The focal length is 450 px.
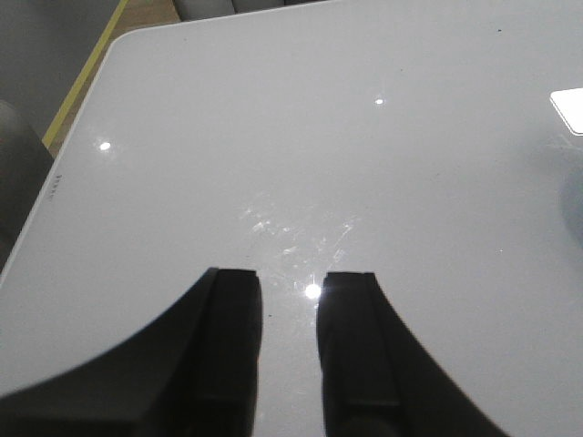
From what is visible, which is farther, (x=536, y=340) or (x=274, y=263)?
(x=274, y=263)

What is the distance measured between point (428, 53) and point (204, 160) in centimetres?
35.0

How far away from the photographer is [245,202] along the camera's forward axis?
19.47 inches

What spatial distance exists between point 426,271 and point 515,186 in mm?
139

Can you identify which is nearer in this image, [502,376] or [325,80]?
[502,376]

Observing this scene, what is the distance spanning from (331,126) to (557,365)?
345mm

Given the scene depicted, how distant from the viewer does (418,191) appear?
0.468 m

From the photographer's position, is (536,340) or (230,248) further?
(230,248)

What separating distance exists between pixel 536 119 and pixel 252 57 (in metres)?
0.408

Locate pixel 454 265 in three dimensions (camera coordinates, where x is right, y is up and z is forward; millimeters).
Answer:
(146, -61, 405)

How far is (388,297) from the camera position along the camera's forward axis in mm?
394

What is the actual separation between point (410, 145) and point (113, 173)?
36.4 centimetres

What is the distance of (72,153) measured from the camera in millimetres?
601

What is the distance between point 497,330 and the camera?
36.1 cm

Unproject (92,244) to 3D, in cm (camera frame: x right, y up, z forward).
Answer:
(-21.7, -5.0, 48.7)

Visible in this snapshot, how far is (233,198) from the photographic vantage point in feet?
1.649

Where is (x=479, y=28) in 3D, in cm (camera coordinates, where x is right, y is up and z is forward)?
(27.3, 24.7, 65.6)

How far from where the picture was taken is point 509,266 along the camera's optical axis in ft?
1.300

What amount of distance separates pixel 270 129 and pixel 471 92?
0.257 m

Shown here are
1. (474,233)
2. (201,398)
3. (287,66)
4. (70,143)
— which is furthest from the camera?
(287,66)

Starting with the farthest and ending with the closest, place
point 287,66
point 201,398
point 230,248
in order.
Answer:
point 287,66
point 230,248
point 201,398

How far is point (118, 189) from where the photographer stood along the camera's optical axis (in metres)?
0.540

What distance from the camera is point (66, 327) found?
1.387 feet
